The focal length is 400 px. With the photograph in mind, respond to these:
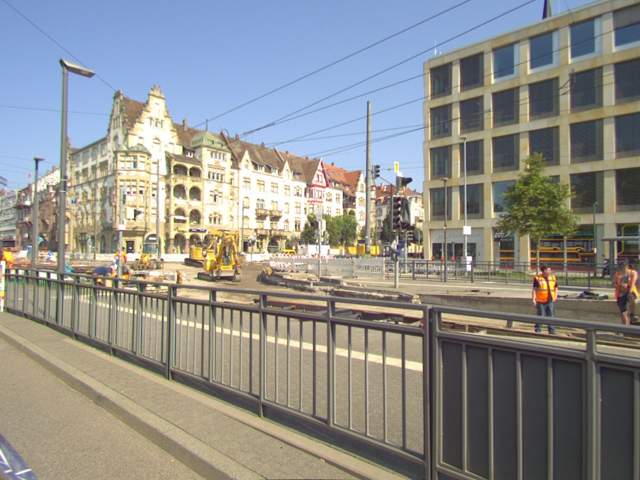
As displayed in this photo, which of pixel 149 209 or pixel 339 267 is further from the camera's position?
pixel 149 209

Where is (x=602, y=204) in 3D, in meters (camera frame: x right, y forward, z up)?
(20.24, 29.30, 2.50)

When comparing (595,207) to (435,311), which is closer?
(435,311)

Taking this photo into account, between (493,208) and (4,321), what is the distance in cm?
3407

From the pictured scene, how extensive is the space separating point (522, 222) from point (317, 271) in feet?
44.7

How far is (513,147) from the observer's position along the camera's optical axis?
33166 millimetres

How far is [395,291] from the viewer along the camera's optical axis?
1531 centimetres

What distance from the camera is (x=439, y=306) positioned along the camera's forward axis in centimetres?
1390

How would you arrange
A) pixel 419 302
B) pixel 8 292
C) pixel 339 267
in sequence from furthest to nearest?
pixel 339 267
pixel 419 302
pixel 8 292

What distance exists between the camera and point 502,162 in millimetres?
33800

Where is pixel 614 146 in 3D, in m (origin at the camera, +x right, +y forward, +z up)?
(20.79, 28.95, 6.43)

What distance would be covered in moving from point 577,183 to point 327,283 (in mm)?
22662

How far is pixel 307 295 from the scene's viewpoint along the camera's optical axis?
59.6 feet

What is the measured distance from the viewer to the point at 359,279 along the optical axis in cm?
2069

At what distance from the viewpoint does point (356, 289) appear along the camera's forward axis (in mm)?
16952

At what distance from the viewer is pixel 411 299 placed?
46.7 feet

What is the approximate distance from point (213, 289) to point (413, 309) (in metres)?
11.1

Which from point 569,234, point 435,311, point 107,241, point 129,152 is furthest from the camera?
point 107,241

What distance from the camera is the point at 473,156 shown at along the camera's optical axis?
1393 inches

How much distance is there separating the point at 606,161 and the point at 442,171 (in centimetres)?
1224

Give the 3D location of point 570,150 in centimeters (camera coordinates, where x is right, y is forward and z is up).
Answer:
(1883, 3070, 658)

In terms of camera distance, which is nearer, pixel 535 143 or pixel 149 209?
pixel 535 143

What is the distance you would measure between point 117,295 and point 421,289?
10737 mm
